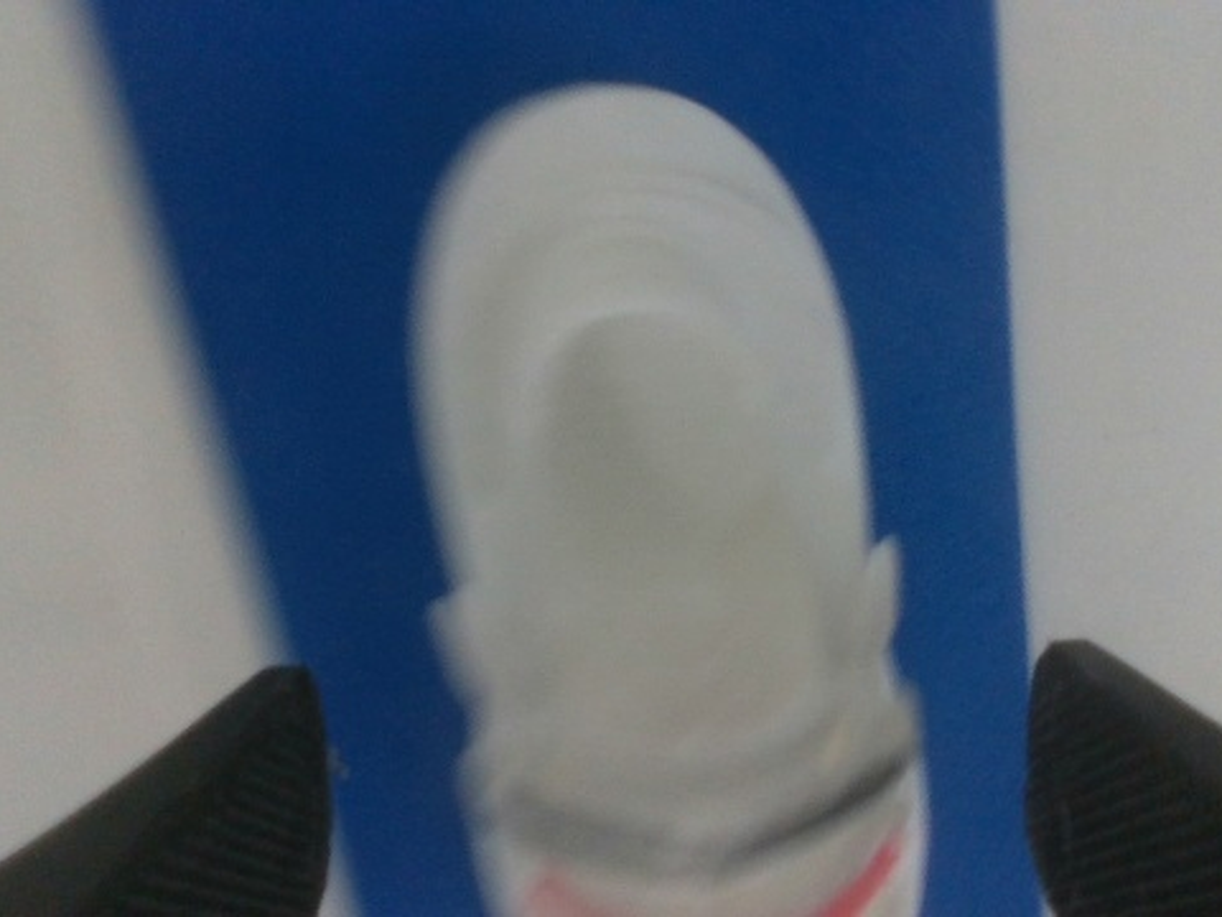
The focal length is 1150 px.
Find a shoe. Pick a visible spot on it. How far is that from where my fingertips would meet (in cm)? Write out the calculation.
Where the fingertips would meet: pixel (695, 741), depth ≈ 11.9 cm
Shoe: pixel (647, 510), depth ≈ 15.3 cm
Ahead = object depth - fingertip depth = 15.3 - 11.9 = 3.4 cm
Right of the fingertips ≈ -0.5 cm
Down from the fingertips ≈ -2.2 cm
Distance = √(ahead² + right² + down²) = √(3.4² + (-0.5)² + (-2.2)²) = 4.1 cm
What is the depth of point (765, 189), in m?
0.144
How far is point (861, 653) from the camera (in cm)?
16.0
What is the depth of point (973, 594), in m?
0.158
